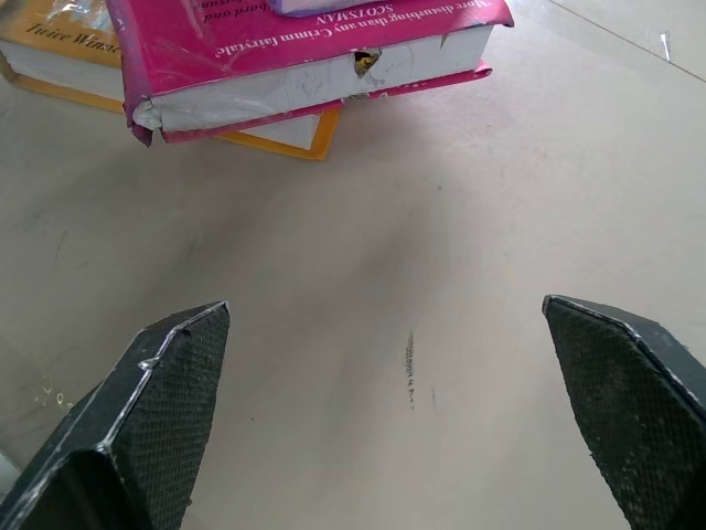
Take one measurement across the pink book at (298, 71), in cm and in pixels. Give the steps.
Actual size ≈ 15.0 cm
Opposite edges: (124, 71), (470, 71)
Size in pixels = 470 − 124 = 346 px
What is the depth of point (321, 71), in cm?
18.2
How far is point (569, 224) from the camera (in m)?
0.22
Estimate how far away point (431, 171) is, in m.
0.23
